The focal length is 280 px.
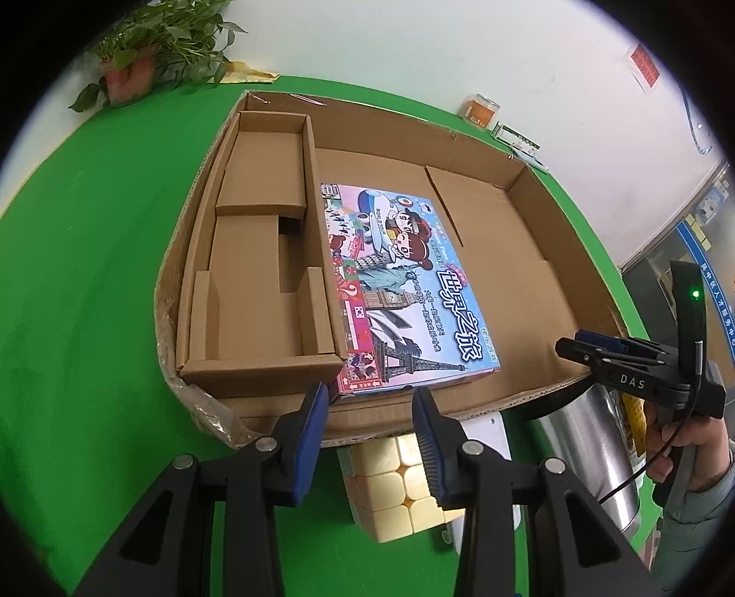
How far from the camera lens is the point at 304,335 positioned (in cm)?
15.1

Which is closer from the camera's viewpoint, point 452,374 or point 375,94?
point 452,374

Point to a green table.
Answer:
(83, 294)

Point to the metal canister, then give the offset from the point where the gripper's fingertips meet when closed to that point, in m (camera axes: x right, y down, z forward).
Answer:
(584, 441), offset (0.168, 0.062, 0.026)

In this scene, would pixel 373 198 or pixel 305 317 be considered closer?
pixel 305 317

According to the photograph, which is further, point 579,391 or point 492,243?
point 492,243

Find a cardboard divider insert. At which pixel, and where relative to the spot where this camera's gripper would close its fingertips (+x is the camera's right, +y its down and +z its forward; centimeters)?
(262,257), offset (-7.0, -7.4, 4.5)

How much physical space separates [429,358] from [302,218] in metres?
0.140

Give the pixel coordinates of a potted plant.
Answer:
[152,51]

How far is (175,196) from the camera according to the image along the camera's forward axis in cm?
23.7

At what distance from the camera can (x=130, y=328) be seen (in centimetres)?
16.5

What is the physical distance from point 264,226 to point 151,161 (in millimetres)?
271

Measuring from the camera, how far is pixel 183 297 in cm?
12.1

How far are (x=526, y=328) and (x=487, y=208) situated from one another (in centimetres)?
19.9

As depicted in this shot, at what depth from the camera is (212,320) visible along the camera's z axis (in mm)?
133

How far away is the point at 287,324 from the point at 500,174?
427 millimetres

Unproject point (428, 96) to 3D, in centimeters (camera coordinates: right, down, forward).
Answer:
(18.1, -65.8, 63.8)

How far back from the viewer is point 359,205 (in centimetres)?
23.1

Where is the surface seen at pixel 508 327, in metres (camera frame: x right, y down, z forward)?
(0.144, 0.011, 0.264)

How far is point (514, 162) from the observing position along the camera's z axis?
364 mm

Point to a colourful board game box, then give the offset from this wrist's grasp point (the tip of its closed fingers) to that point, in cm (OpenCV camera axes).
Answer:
(395, 285), offset (2.0, -5.7, 7.0)

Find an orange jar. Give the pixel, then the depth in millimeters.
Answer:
(480, 110), 625 millimeters

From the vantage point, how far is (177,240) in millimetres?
128
